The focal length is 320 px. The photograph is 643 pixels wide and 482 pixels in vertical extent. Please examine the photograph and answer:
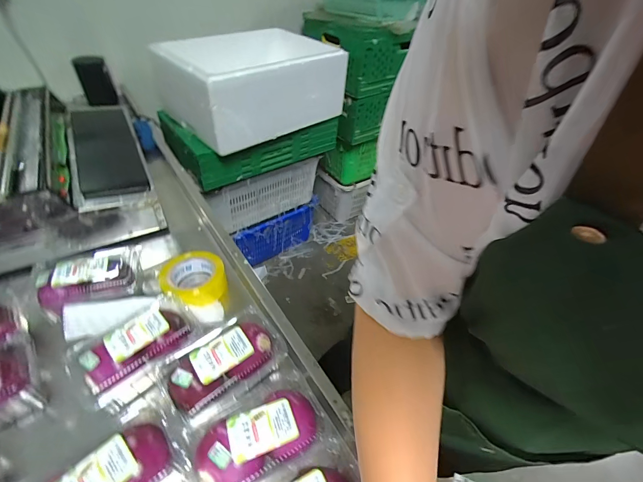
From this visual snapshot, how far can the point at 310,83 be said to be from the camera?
111.0 cm

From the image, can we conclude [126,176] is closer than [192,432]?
No

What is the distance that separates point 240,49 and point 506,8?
1.268m

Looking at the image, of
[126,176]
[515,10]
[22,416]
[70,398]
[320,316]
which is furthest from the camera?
[320,316]

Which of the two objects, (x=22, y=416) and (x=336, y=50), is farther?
(x=336, y=50)

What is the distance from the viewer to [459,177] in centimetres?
17.1

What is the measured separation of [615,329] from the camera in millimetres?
150

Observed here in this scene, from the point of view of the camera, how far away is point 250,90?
3.128 feet

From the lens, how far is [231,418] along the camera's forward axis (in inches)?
15.80

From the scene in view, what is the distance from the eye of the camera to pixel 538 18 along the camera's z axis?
11.9 centimetres

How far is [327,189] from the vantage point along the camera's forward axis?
1798 millimetres

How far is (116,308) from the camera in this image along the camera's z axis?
536 mm

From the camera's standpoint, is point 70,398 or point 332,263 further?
point 332,263

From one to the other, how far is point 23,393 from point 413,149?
57.0 cm

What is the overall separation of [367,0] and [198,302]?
1374 millimetres

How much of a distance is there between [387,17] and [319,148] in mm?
617

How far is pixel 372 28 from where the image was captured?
1.302 m

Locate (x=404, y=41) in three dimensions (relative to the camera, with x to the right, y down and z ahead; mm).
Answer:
(359, -866, 1392)

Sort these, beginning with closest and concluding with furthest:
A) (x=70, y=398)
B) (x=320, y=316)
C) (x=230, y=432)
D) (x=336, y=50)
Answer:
(x=230, y=432), (x=70, y=398), (x=336, y=50), (x=320, y=316)

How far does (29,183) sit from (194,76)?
0.514m

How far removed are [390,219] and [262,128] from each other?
3.223 ft

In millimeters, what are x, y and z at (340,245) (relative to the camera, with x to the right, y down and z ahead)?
(111, 24, 1839)

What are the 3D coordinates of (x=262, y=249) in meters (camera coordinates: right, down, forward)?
(-0.292, 0.041, 1.593)
